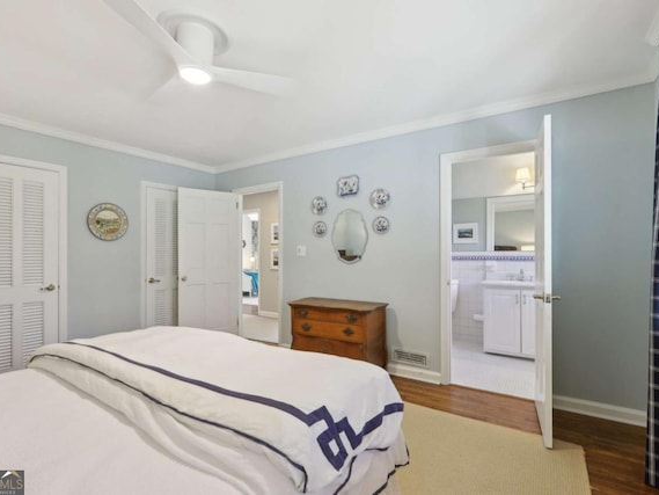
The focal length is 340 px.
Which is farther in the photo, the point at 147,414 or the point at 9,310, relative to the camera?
the point at 9,310

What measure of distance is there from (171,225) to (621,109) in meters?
4.39

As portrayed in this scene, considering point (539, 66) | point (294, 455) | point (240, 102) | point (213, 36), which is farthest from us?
point (240, 102)

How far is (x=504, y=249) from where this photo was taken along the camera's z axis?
14.9ft

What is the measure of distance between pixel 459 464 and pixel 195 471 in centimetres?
160

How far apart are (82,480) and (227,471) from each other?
0.35 meters

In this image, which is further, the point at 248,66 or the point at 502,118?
the point at 502,118

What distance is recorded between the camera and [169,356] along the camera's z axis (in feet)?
5.16

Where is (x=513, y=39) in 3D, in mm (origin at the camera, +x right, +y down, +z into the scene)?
(1042, -1176, 1954)

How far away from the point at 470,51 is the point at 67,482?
2.60 metres

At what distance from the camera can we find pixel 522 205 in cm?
450

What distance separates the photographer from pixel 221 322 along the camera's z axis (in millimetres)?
4316

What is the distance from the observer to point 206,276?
4.18 m

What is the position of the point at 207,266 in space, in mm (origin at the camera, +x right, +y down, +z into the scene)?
(-1524, 231, 4203)

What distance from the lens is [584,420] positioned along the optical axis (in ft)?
7.98

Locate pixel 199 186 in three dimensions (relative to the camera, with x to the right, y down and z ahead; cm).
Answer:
(-176, -83, 456)

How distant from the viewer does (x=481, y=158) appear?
2.95 m

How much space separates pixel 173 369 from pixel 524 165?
4622 mm

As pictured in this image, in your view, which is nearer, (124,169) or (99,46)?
(99,46)

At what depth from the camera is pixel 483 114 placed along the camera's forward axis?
289cm

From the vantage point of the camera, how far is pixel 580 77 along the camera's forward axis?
2.38m

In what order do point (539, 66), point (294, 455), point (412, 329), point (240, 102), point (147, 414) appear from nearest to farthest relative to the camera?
point (294, 455), point (147, 414), point (539, 66), point (240, 102), point (412, 329)

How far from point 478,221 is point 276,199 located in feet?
11.7
